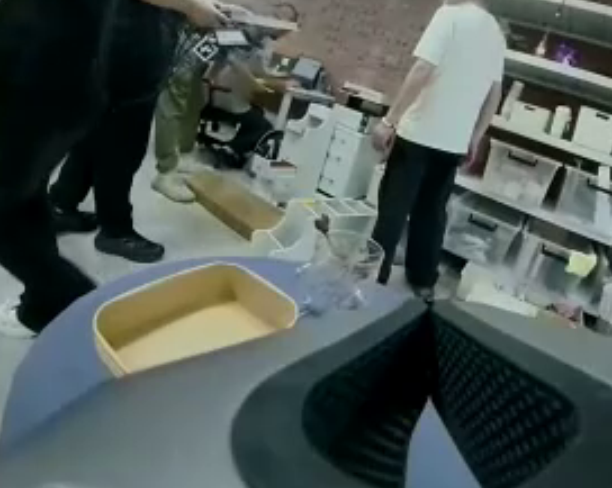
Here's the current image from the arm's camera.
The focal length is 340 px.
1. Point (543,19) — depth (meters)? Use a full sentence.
Along the camera's viewing axis, point (543,19) is 1.520 meters out.
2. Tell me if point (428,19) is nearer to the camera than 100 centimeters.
No
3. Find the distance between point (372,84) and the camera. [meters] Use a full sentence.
The camera sees point (372,84) at a depth of 2.753 meters.
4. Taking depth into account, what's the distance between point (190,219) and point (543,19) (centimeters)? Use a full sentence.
Taking depth into account, point (190,219) and point (543,19) are 254.5 centimeters apart.
